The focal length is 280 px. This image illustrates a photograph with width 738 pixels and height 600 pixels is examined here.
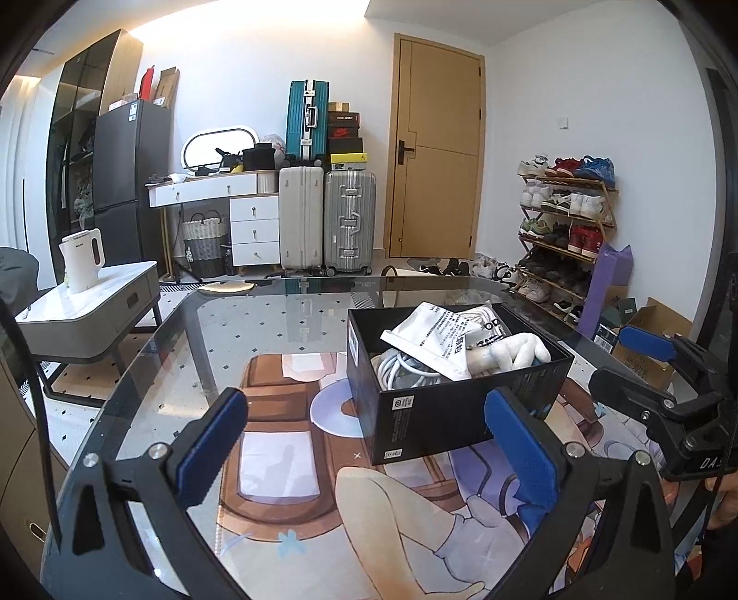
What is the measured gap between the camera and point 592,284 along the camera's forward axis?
1120mm

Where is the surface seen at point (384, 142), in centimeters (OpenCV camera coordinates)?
(14.2, -137.3, 208.4)

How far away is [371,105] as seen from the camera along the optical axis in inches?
75.57

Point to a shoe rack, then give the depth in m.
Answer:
[565, 231], 1.370 m

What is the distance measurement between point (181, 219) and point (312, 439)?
2338 mm

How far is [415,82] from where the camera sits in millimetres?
1873

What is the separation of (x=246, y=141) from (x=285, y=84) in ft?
1.947

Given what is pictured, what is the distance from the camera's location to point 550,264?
152.4 centimetres

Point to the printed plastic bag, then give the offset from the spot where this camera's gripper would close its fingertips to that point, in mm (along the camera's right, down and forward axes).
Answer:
[434,337], offset (50, -12, 79)

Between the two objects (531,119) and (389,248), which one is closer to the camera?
(531,119)

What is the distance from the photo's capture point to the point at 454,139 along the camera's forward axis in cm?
216.1

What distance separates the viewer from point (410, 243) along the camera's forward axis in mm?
2511

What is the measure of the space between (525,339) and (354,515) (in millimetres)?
181

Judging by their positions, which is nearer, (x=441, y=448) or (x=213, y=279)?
(x=441, y=448)

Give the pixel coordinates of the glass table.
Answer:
[277,314]

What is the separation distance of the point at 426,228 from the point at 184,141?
7.525 ft

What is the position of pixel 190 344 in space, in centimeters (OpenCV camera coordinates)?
(-23.5, 5.0, 32.2)

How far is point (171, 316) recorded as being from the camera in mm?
386

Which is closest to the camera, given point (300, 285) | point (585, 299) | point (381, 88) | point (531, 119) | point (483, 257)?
point (300, 285)

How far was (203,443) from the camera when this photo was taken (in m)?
0.066
